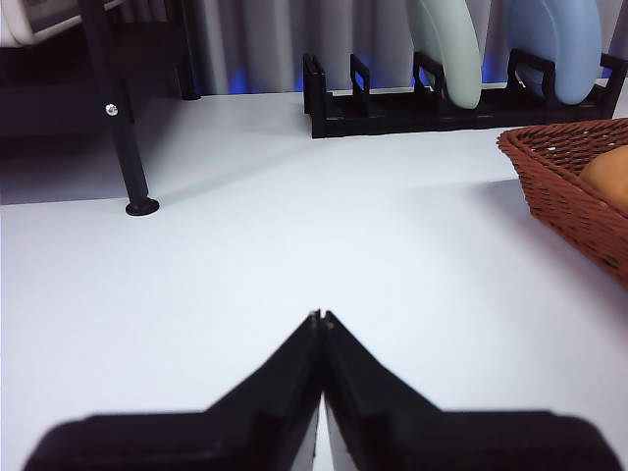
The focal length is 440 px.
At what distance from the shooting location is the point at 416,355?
257 millimetres

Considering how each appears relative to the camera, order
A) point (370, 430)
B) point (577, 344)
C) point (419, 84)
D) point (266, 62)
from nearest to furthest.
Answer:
1. point (370, 430)
2. point (577, 344)
3. point (419, 84)
4. point (266, 62)

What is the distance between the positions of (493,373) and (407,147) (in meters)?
0.334

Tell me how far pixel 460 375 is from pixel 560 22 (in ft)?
1.538

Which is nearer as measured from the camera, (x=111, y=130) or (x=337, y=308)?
(x=337, y=308)

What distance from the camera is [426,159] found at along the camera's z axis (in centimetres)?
49.8

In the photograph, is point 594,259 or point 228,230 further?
point 228,230

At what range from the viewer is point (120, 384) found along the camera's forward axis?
24.2cm

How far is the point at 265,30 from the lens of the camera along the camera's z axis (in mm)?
701

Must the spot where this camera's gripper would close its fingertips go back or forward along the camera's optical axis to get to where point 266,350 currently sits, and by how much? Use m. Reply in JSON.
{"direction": "forward", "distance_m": 0.127}

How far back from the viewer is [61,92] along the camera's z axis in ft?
1.095

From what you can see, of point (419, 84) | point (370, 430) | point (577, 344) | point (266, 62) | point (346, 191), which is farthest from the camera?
point (266, 62)

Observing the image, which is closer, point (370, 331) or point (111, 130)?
point (370, 331)

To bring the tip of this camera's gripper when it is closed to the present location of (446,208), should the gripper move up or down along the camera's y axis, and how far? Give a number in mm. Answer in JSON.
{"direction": "up", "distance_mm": 52}

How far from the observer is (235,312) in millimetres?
288

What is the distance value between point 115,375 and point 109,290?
0.079m

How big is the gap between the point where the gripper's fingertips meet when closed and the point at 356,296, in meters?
0.170

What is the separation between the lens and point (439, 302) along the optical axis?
0.295 m

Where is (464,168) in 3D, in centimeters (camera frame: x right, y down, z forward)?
(15.3, -7.3, 47.6)

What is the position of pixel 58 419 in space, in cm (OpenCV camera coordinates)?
(-13.2, 9.2, 22.4)

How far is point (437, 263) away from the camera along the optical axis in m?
0.332

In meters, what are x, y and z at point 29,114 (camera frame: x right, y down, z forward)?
(-0.221, -0.093, 0.339)

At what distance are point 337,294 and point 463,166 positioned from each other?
0.842 ft

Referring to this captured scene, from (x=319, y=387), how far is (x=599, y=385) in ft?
0.654

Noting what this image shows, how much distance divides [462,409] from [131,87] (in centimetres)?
35.0

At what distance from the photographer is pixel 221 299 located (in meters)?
0.298

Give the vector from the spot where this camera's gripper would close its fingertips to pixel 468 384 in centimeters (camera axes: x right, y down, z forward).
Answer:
(7.9, 5.3, 10.8)
